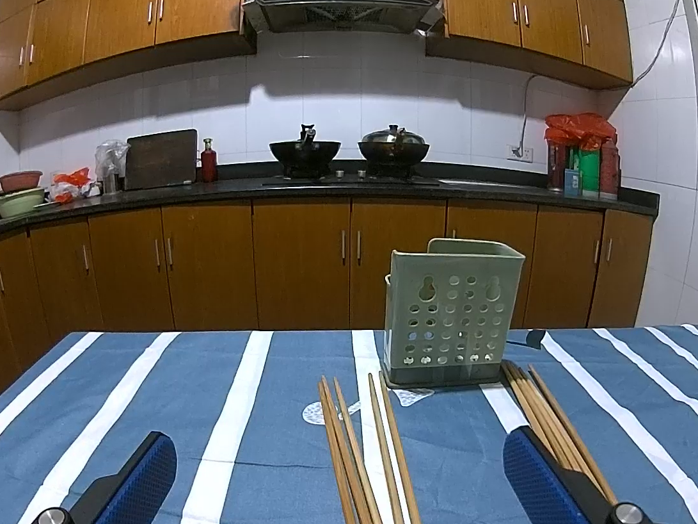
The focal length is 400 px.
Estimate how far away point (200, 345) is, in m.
0.476
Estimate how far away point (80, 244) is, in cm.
144.2
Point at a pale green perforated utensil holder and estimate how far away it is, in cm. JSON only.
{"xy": [450, 303], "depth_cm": 36.6}
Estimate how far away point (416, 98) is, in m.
1.795
